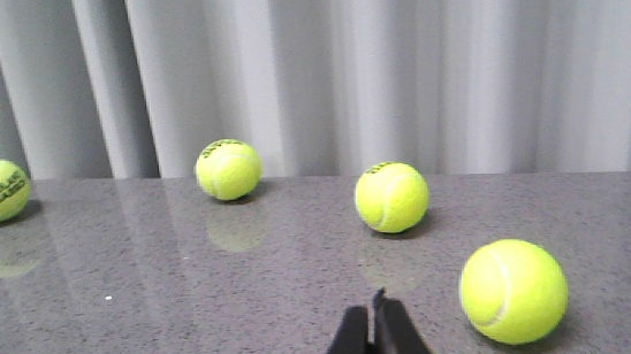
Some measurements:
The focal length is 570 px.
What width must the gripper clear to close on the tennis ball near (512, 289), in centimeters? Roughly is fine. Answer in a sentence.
Measured across, the tennis ball near (512, 289) comes to 7 centimeters.
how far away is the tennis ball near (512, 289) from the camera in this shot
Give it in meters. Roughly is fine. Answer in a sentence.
The distance between the lens and the tennis ball near (512, 289) is 0.34 meters.
